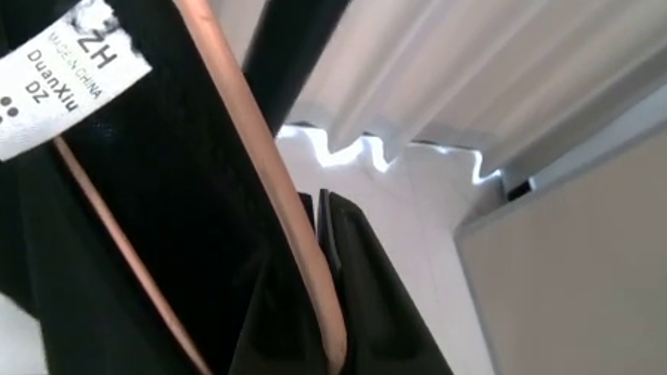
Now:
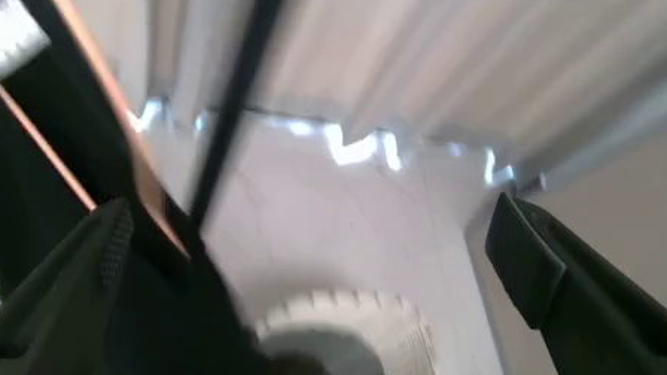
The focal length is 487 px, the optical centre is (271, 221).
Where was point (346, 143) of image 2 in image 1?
[331, 147]
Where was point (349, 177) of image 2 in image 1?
[335, 181]
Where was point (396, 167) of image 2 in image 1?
[383, 169]
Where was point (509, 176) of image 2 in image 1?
[498, 178]
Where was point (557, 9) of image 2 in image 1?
[551, 8]
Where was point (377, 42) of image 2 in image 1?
[364, 43]
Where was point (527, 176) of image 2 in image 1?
[516, 178]
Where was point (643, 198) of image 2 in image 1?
[641, 205]
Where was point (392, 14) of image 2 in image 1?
[380, 13]
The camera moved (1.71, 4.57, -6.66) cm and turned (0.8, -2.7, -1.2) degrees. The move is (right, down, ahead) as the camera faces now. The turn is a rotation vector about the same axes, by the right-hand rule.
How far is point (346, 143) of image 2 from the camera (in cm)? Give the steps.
In image 1: (331, 147)
Lens distortion: small
Corrected for the turn = (331, 147) rotated by (-0.8, 2.7, 1.2) degrees = (356, 155)
Parallax in y = 155 - 143 = 12 px
Pixels from centre = 155 - 221 = -66 px
Depth = (focal length * move down - pixels from centre * move ahead) / parallax = (487 * 4.57 - (-66) * (-6.66)) / 12 = (2225.59 - 439.56) / 12 = 1786.03 / 12 = 148.8 cm
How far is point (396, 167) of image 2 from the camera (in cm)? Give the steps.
In image 1: (383, 169)
Lens distortion: small
Corrected for the turn = (383, 169) rotated by (-0.8, 2.7, 1.2) degrees = (408, 178)
Parallax in x = 408 - 396 = 12 px
Pixels from centre = 408 - 271 = 137 px
Depth = (focal length * move right - pixels from centre * move ahead) / parallax = (487 * 1.71 - 137 * (-6.66)) / 12 = (832.77 - (-912.42)) / 12 = 1745.19 / 12 = 145.4 cm
